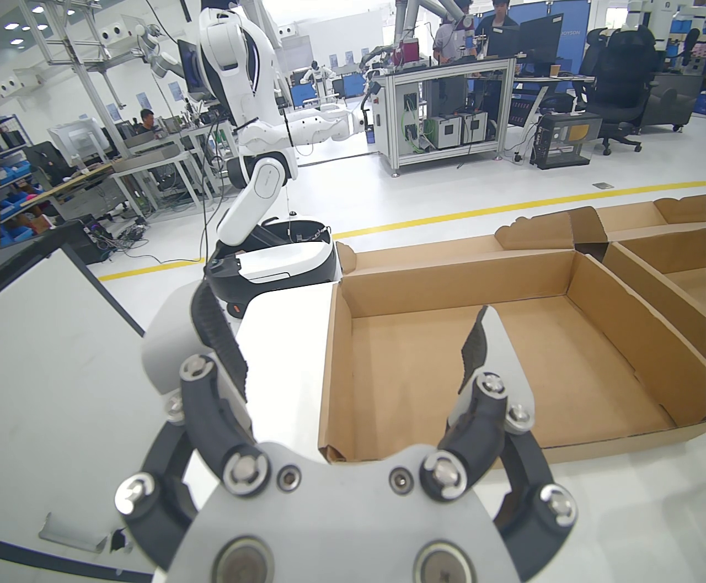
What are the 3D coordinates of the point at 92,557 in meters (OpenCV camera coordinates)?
(-0.340, 0.353, 0.301)

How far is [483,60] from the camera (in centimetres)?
227.2

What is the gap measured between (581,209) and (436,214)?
185.0 cm

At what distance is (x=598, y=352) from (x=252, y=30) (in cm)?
132.0

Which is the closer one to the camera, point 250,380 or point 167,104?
point 250,380

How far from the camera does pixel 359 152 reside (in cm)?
361.9

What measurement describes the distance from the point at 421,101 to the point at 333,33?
269.2 centimetres

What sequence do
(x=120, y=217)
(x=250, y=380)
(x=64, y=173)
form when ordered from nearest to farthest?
(x=250, y=380) → (x=64, y=173) → (x=120, y=217)

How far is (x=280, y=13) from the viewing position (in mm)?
3921

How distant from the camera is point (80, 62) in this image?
2.393 m

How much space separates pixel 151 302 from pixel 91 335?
1.738 m

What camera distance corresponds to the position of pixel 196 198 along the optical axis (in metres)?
3.050

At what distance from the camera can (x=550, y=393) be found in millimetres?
255

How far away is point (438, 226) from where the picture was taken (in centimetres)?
194.4

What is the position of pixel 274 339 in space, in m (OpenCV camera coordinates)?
(-0.100, 0.064, 0.383)

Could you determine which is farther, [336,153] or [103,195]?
[336,153]

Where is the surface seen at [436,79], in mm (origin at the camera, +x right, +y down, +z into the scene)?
(936, -2201, 2578)

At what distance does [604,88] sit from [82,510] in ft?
14.958

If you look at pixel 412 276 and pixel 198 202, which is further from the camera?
pixel 198 202

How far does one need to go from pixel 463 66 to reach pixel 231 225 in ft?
8.530

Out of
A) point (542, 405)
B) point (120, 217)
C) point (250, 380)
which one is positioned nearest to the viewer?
point (542, 405)

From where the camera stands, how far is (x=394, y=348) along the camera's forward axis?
1.087 feet

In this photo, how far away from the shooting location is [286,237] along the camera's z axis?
1.648 m
